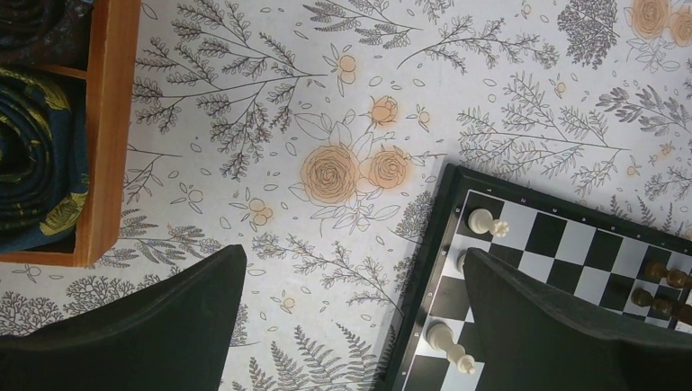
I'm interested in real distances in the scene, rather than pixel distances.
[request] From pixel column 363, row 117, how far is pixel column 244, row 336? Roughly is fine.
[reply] Between pixel column 363, row 117 and pixel column 244, row 336, the distance is 17 centimeters.
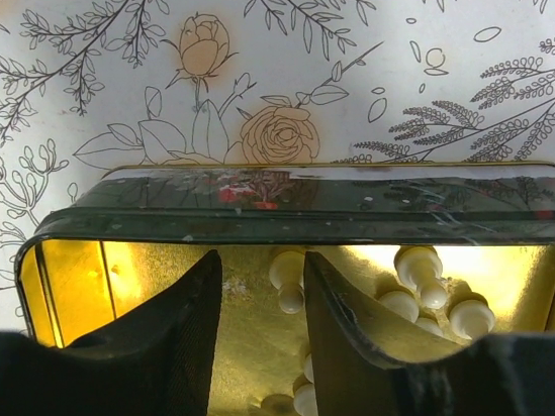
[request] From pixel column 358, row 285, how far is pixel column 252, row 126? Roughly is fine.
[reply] Between pixel column 358, row 285 and pixel column 252, row 126, the distance is 7 centimeters.
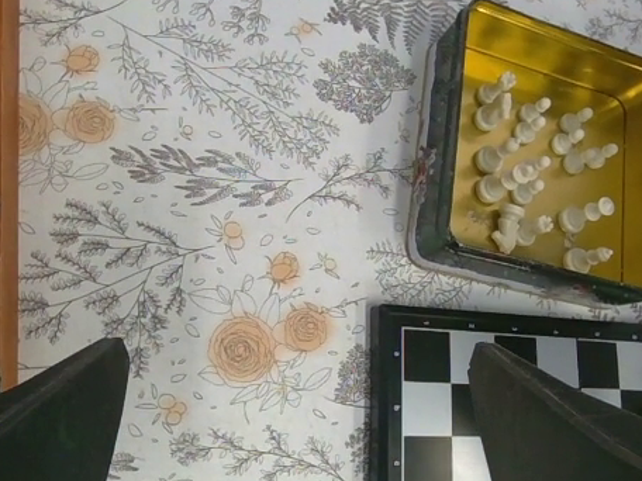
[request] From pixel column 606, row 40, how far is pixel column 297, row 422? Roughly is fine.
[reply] Between pixel column 606, row 40 and pixel column 297, row 422, the distance is 39 centimeters.
